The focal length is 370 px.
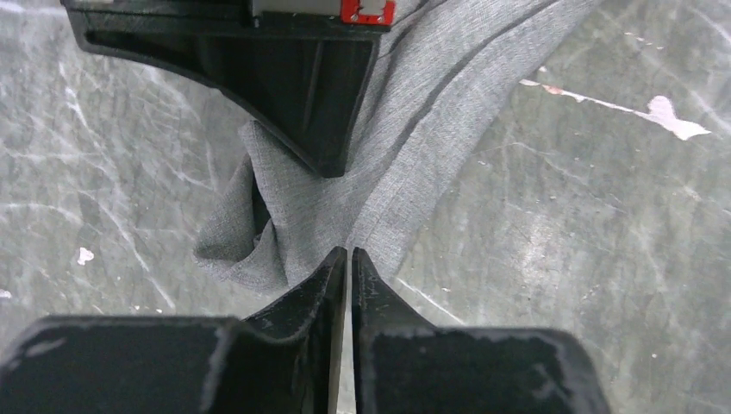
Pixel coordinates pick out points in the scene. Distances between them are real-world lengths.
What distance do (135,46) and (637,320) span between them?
0.891ft

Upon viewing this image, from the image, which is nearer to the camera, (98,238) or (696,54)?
(696,54)

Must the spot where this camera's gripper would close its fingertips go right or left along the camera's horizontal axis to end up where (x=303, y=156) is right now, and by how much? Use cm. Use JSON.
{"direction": "left", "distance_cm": 2.4}

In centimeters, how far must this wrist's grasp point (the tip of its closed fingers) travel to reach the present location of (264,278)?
6.4

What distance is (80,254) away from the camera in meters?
0.245

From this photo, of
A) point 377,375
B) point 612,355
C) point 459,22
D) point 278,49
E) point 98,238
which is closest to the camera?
point 377,375

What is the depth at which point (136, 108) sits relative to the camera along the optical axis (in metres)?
0.229

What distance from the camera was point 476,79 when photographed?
0.194m

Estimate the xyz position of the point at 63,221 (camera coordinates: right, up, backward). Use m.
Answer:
(-0.199, -0.008, -0.243)

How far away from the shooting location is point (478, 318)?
0.219 metres

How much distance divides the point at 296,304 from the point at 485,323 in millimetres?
165

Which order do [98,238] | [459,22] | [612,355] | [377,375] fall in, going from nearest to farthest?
[377,375], [459,22], [612,355], [98,238]

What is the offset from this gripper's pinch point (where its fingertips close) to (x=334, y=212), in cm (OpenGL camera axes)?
(-1.1, 1.6, -6.2)

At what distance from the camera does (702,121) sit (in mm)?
194

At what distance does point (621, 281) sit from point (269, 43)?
21.9cm

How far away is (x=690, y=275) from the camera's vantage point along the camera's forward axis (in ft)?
0.667

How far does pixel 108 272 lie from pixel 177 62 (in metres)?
0.184

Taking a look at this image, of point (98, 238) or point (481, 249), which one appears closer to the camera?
point (481, 249)

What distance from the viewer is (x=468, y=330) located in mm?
34

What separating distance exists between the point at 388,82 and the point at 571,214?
125mm

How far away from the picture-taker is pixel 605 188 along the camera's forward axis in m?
0.203

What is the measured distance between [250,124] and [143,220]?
0.377 feet

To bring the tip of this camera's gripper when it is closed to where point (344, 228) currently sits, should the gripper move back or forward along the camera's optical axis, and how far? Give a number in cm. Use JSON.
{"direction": "forward", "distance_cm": 6.3}

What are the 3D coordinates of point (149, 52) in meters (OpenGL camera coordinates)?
(-0.070, 0.051, -0.120)

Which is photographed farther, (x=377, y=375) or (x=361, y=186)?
(x=361, y=186)

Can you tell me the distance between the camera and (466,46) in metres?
0.193

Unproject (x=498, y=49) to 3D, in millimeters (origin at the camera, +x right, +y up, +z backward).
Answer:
(69, 82, -190)
